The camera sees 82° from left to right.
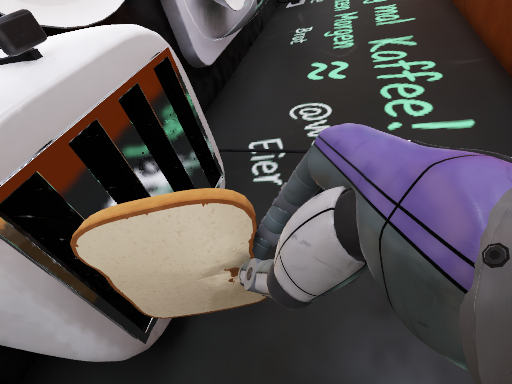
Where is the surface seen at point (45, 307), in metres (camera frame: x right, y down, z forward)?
(-0.136, 0.075, 0.191)

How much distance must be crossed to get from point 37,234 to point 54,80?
135 millimetres

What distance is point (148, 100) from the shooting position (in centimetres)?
28.0

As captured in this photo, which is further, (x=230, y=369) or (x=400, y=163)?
(x=230, y=369)

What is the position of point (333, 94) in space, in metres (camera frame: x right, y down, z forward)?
(0.171, -0.215, 0.651)

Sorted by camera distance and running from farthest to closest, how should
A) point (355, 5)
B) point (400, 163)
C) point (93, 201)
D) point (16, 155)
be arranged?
point (355, 5)
point (93, 201)
point (16, 155)
point (400, 163)

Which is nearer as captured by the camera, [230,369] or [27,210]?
[27,210]

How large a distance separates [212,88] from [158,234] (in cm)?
70.0

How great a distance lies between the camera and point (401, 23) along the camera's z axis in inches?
33.44

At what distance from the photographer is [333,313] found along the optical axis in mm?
310

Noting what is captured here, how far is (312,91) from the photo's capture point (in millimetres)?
687

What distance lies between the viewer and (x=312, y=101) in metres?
0.652

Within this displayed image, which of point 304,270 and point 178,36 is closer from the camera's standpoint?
point 304,270

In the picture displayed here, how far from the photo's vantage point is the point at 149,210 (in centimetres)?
15.7

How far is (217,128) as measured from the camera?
67.6cm

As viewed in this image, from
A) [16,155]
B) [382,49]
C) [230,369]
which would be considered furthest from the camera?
[382,49]

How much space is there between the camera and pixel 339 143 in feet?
0.361

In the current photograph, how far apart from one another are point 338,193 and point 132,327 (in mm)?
242

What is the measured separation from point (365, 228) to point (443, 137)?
47.7cm

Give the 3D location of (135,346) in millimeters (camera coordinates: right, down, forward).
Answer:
(-107, 137, 261)

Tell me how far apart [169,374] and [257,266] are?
24.0 cm

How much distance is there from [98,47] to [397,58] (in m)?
0.681

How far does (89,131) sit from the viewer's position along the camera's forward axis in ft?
0.780
